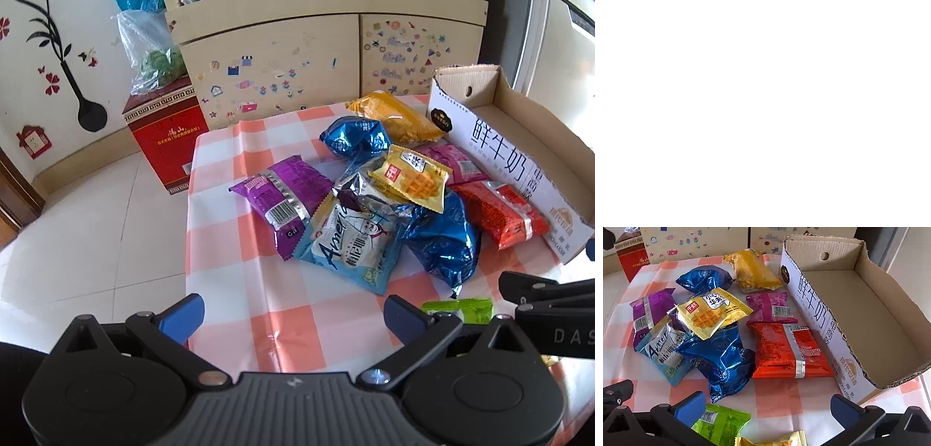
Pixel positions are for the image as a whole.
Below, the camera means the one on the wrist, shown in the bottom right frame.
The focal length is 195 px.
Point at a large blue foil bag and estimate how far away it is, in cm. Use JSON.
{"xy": [721, 358], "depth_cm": 19.9}
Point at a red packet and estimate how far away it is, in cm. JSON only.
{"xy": [789, 350], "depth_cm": 22.2}
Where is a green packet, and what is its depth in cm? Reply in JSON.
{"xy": [721, 424], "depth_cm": 19.8}
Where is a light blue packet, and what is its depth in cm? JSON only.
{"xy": [664, 353], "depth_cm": 23.7}
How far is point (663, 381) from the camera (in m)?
0.230
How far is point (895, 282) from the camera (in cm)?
29.8
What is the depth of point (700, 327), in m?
0.212
